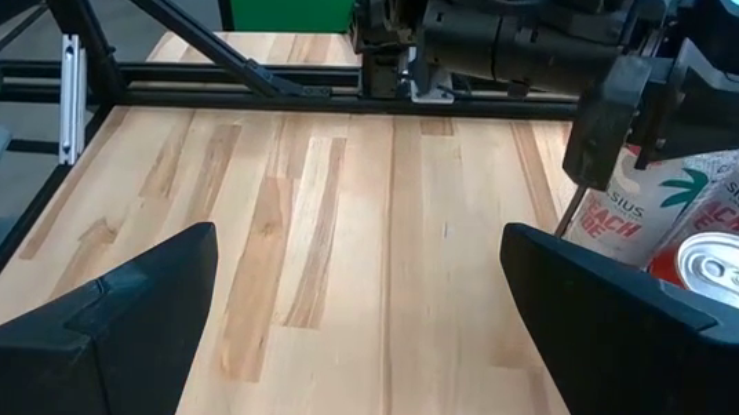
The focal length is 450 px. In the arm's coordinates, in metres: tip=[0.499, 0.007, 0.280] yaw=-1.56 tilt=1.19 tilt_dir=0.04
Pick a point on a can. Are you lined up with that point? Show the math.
Can: pixel (719, 265)
Where the gripper would land if lowered vertically: below the image
Error right in the image ≈ 0.176 m
Error up in the image ≈ 0.061 m
Image right, in the arm's axes = (cos(yaw), sin(yaw)) = (cos(-1.56), sin(-1.56)) = (0.011, -1.000)
Image up, in the arm's axes = (-sin(yaw), cos(yaw)) = (1.000, 0.011)
Move = error right × image right + error up × image up = 0.176 × (0.011, -1.000) + 0.061 × (1.000, 0.011) = (0.063, -0.175) m
Target = tip + move = (0.499, 0.007) + (0.063, -0.175) = (0.562, -0.168) m
Length of the move = √(0.063² + (-0.175)²) = 0.186 m
Lined up (within 0.02 m)? 0.186 ≥ 0.02, so no
